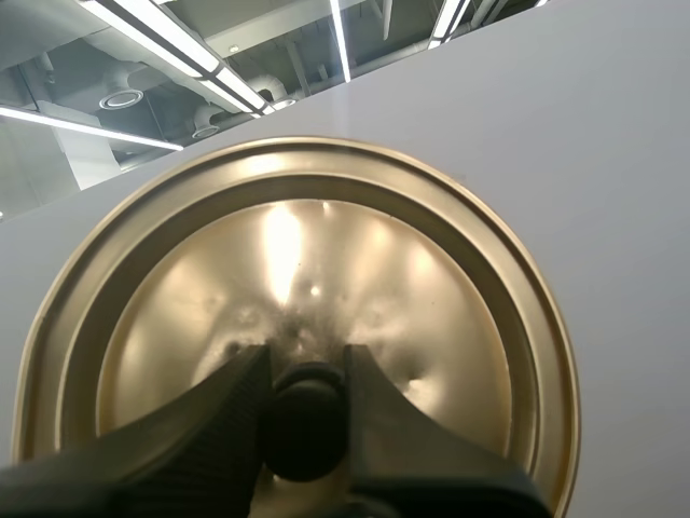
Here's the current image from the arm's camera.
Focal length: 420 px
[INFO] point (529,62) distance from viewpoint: 36.1 cm
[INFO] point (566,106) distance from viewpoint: 35.0 cm
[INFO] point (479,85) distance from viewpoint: 35.9 cm
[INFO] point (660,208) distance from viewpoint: 33.2 cm
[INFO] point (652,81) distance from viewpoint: 34.9 cm
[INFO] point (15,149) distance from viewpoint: 175.2 cm
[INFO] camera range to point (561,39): 36.5 cm
